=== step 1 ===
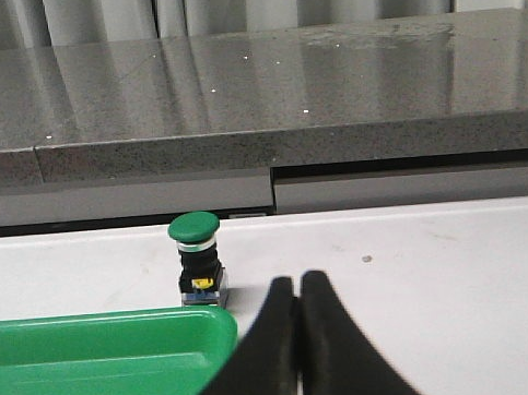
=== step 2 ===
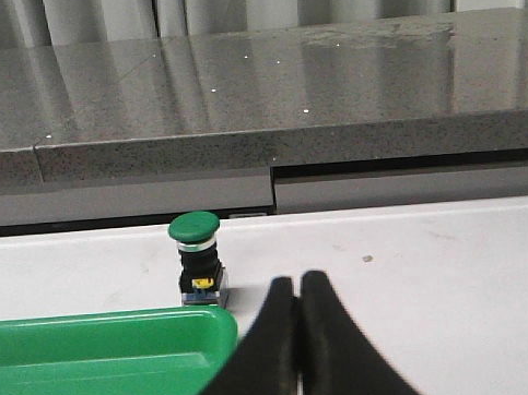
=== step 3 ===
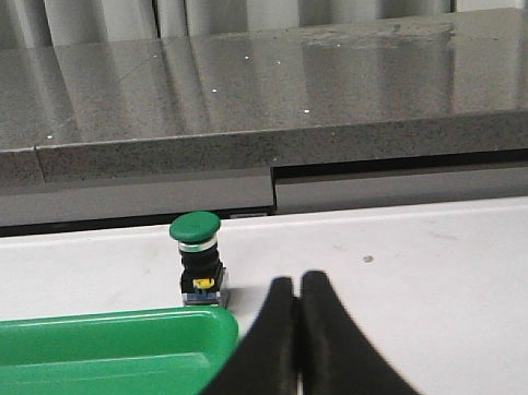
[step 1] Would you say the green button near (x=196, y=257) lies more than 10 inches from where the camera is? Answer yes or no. Yes
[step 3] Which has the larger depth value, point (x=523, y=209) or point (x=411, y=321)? Point (x=523, y=209)
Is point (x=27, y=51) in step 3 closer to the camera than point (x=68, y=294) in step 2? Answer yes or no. No
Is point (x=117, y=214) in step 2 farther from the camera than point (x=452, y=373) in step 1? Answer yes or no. Yes
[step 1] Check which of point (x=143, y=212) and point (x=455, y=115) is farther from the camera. Point (x=143, y=212)
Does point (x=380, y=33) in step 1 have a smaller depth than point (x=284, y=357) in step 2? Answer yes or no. No
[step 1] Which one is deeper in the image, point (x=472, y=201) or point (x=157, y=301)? Point (x=472, y=201)
